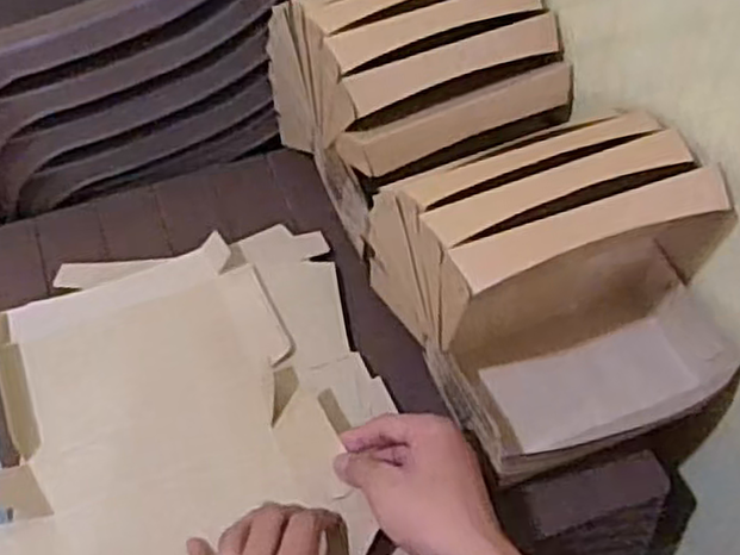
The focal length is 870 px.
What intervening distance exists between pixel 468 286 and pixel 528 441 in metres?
0.160

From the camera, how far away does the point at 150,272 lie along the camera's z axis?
72.4 cm

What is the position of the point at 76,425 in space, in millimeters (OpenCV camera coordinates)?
(-217, 110, 635)

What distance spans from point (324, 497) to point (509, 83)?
1.134 feet

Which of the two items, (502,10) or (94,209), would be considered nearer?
(502,10)

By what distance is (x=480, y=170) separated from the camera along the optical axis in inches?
22.39

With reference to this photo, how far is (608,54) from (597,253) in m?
0.145

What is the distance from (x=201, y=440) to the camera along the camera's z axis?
62.7 cm

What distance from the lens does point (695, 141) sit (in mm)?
571

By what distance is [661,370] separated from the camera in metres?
0.629

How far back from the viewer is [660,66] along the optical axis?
1.920 ft

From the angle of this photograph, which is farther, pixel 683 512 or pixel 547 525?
pixel 683 512

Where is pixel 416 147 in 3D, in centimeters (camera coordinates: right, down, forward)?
(3.6, -10.0, 66.9)

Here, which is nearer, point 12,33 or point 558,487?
point 558,487

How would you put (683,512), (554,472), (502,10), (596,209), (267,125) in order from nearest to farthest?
1. (596,209)
2. (554,472)
3. (502,10)
4. (683,512)
5. (267,125)

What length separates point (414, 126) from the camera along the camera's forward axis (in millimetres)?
665

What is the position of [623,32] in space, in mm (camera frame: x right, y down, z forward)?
(177, -171, 614)

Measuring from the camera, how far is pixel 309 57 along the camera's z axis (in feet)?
2.275

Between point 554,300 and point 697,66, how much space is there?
0.625ft

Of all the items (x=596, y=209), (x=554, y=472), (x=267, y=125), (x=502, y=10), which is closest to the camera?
(x=596, y=209)

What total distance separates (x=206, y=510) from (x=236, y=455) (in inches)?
1.74

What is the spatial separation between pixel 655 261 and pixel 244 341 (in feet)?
1.036

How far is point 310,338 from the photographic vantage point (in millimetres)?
681
